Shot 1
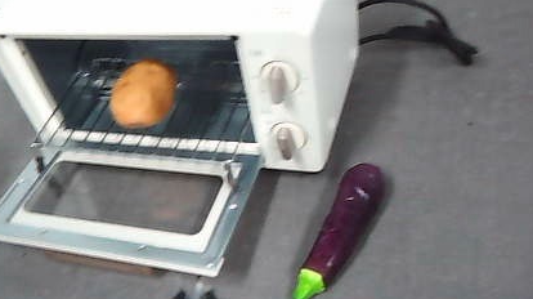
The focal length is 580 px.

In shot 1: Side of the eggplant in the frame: right.
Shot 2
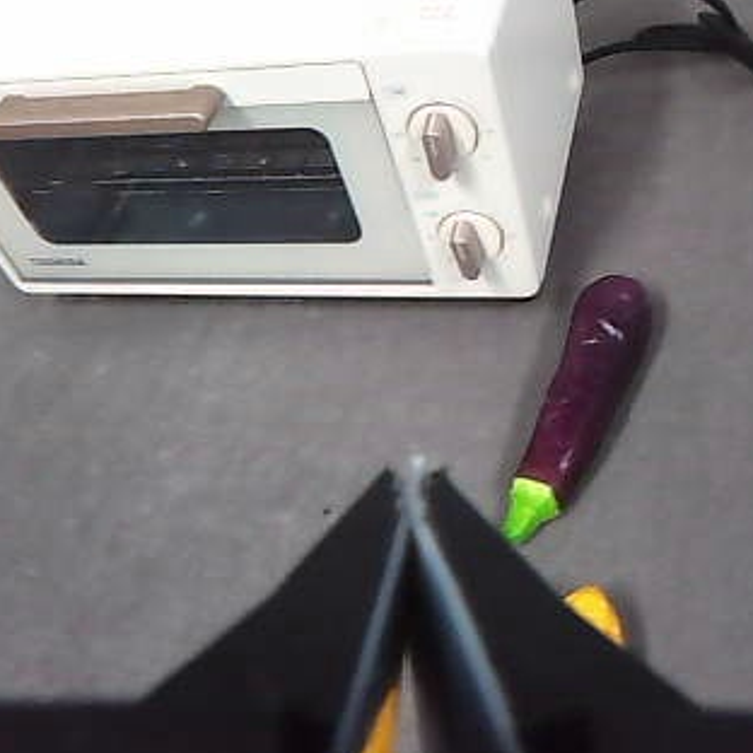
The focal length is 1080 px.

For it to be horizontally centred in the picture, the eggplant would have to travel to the left.
